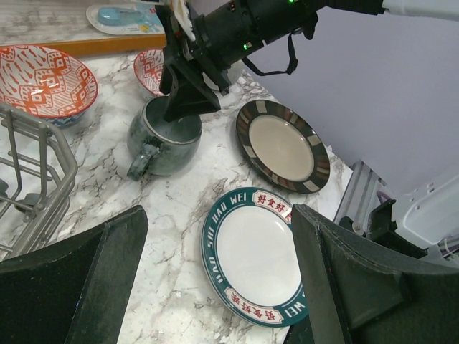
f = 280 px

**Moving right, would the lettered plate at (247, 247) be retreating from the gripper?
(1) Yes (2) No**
1

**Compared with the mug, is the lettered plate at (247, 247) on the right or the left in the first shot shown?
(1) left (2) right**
2

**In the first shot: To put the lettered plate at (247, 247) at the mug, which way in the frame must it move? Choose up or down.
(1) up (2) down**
1

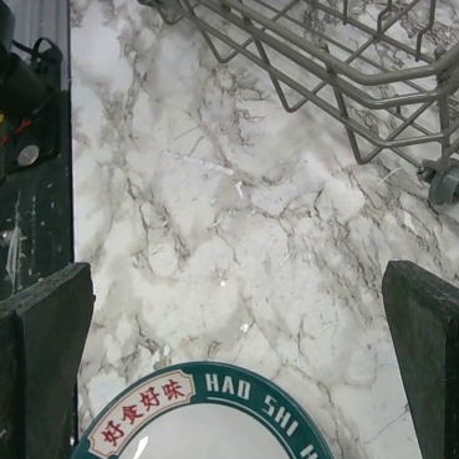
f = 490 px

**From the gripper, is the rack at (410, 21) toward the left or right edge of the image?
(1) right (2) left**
1

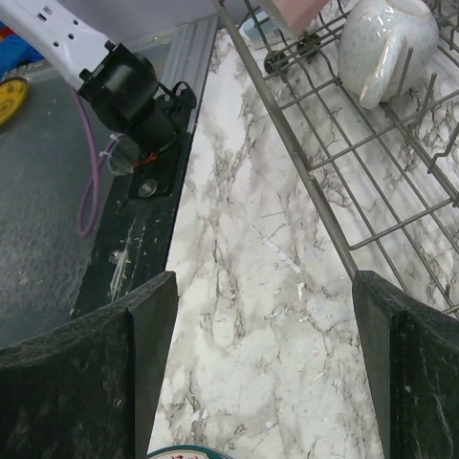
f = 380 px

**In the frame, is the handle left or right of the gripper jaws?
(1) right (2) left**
1

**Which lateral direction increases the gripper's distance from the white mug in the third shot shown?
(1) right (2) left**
2

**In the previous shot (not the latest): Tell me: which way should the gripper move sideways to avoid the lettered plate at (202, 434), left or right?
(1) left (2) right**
2

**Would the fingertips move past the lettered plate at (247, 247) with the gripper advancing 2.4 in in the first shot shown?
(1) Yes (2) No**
2

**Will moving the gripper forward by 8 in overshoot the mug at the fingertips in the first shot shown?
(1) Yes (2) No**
1

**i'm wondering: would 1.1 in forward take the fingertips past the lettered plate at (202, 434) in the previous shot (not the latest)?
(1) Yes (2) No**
1

